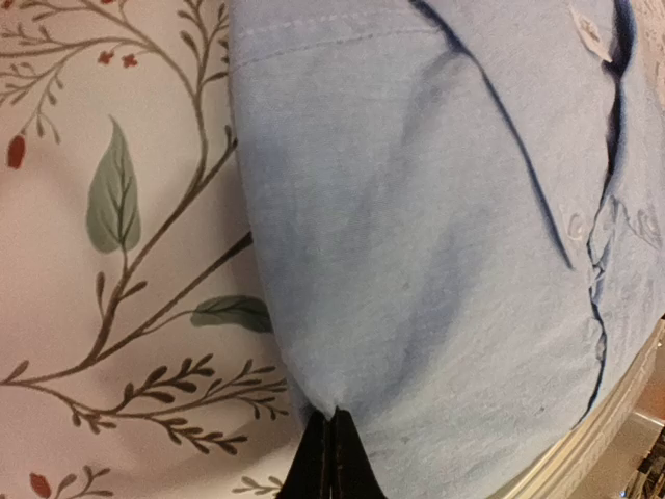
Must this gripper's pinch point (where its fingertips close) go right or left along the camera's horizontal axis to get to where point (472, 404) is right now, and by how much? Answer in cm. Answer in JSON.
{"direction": "right", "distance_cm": 5.8}

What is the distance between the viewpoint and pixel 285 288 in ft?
0.302

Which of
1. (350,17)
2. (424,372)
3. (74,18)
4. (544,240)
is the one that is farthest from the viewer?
(544,240)

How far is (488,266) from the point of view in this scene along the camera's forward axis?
4.74 inches

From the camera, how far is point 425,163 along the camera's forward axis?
10.5cm

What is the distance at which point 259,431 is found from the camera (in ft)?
0.311

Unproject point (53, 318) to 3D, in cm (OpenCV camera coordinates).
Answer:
(-6.9, 1.9, 6.9)

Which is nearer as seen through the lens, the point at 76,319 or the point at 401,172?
the point at 76,319

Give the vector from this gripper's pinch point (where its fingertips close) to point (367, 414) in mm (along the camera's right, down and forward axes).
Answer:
(12, 2, 10)

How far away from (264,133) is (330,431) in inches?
3.06

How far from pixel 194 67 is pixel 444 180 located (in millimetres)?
81

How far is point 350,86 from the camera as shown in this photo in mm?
92

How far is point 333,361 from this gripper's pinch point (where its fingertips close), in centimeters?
1.9

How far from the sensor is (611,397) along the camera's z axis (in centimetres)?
21.3

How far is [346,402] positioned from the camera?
99mm

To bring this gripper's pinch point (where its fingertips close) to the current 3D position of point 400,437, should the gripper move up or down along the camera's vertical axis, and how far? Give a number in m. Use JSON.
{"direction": "down", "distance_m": 0.019}

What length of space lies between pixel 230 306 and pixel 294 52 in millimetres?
69

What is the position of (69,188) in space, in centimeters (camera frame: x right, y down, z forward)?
(-6.2, -1.3, 6.8)

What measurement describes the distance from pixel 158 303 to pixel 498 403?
0.462 feet

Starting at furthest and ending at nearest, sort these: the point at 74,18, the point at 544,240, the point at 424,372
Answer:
1. the point at 544,240
2. the point at 424,372
3. the point at 74,18

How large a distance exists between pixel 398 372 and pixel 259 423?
1.82 inches

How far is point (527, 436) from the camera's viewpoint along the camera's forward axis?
15.4 centimetres

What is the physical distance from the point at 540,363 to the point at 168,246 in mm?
165

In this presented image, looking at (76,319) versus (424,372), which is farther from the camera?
(424,372)

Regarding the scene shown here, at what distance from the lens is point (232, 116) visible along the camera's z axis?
8.2 cm

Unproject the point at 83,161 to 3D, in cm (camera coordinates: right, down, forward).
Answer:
(-5.9, -2.0, 6.9)
